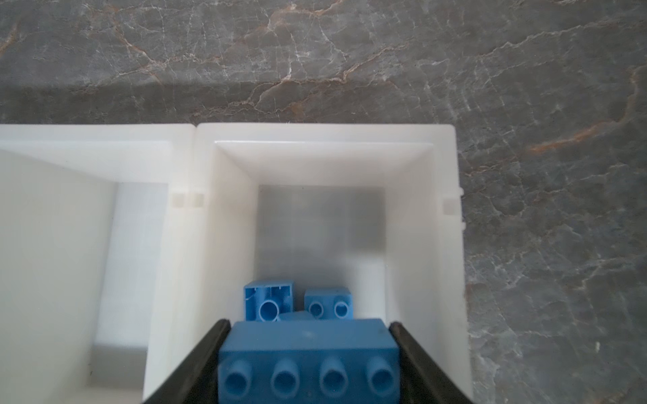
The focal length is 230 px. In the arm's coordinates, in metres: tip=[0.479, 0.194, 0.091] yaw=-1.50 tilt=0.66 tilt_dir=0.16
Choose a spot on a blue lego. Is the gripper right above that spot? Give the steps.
Blue lego: at (307, 360)
Where the gripper would land: (307, 331)
Error right in the image ≈ 0.002 m
Error up in the image ≈ 0.001 m
Image right, in the arm's axes = (cos(yaw), sin(yaw)) = (cos(-1.50), sin(-1.50)) = (0.071, -0.997)
Image up, in the arm's axes = (-sin(yaw), cos(yaw)) = (0.997, 0.071)
Move = error right · image right + error up · image up = 0.002 · (0.071, -0.997) + 0.001 · (0.997, 0.071) = (0.001, -0.002) m
New position = tip + move = (0.479, 0.194) + (0.001, -0.002) = (0.480, 0.192) m
Length of the move = √(0.001² + (-0.002)²) = 0.002 m
Lined up (within 0.02 m)? 0.002 < 0.02, so yes
